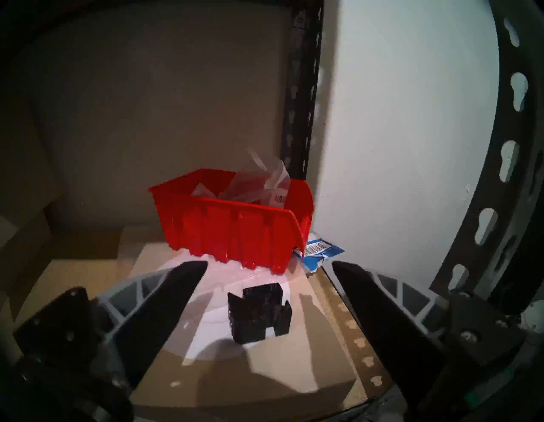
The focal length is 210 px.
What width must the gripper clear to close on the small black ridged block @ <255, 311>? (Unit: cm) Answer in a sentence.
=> That'd be about 4.3 centimeters.
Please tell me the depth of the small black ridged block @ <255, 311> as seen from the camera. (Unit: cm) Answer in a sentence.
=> The camera is 13.8 centimeters from the small black ridged block @ <255, 311>.
